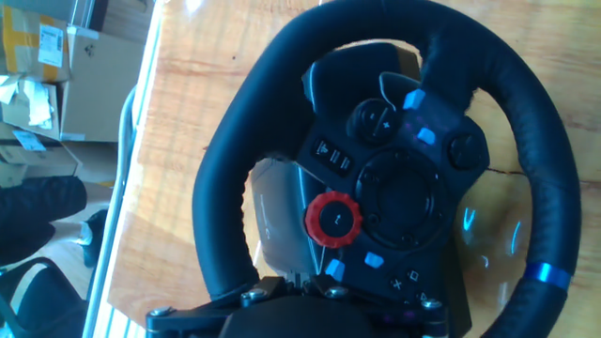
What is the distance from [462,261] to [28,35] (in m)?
1.43

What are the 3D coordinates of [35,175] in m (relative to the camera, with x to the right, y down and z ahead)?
(-0.968, 0.035, 1.537)

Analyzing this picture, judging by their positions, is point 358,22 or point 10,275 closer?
point 358,22

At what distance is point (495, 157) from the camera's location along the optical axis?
40.5 cm

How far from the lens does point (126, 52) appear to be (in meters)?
1.61

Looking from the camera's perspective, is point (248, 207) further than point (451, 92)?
Yes

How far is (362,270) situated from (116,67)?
155.4 centimetres

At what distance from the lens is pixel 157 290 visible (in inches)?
24.50

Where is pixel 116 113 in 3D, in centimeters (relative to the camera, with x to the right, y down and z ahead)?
(-70.7, -19.8, 161.5)

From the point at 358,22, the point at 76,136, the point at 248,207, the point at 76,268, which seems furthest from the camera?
the point at 76,268

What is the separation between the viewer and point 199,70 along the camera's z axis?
58.0 cm

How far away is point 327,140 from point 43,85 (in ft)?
4.81

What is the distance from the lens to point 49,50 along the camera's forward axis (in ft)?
4.48

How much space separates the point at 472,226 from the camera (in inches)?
16.36

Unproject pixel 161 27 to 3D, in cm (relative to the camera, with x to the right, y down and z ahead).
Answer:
(-20.2, -19.7, 60.8)

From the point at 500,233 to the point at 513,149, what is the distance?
0.08m

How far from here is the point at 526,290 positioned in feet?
0.97

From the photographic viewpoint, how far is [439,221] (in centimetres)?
28.7

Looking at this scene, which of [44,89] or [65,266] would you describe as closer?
[44,89]

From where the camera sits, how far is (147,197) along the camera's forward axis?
63.0cm

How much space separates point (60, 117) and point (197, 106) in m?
1.10

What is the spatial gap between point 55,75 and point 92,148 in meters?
0.38

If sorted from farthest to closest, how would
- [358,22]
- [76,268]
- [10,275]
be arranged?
1. [76,268]
2. [10,275]
3. [358,22]
